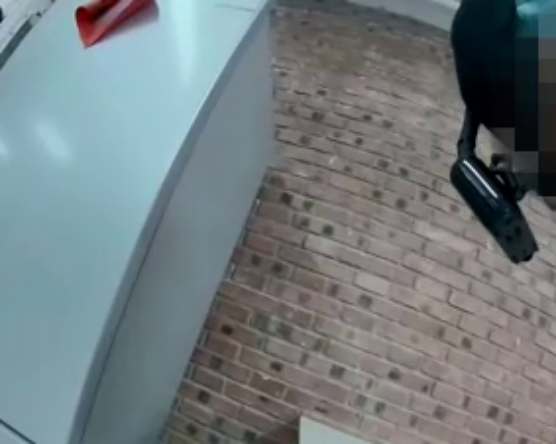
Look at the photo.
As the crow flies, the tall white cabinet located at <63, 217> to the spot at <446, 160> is 117.5 cm.
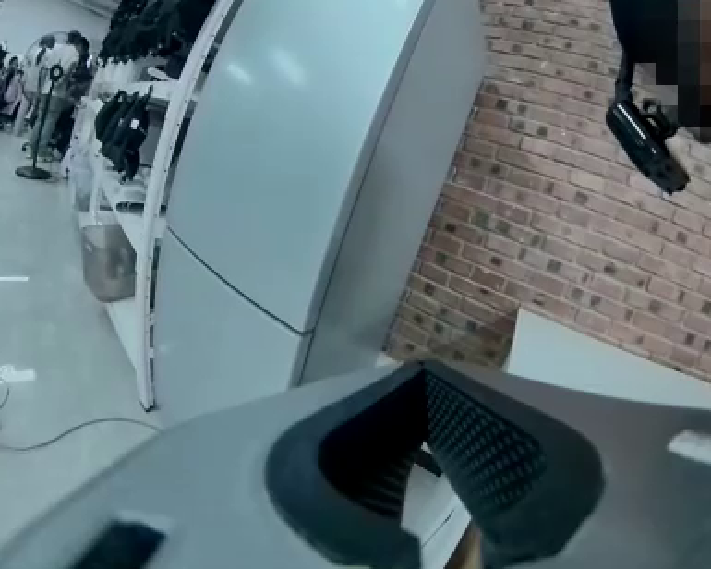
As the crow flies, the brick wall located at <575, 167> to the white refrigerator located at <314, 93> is 80.0 cm.
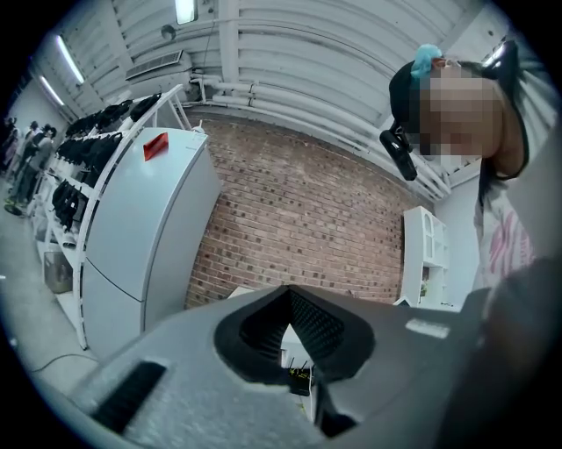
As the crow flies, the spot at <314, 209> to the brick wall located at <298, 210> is 17.0 cm.
